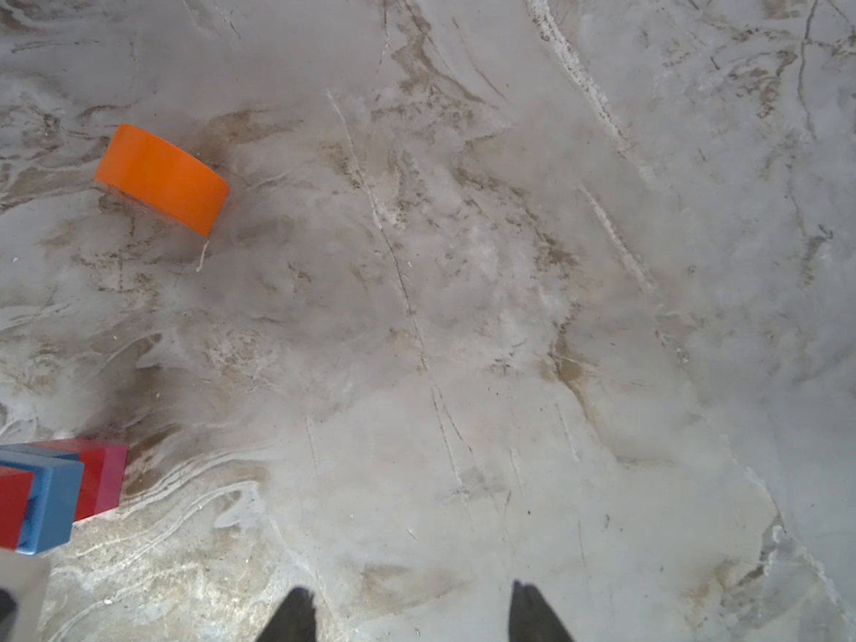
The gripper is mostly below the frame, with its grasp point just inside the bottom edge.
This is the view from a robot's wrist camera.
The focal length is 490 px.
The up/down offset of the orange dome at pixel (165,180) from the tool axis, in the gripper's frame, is 4 cm up.
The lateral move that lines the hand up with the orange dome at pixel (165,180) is 13 cm left.
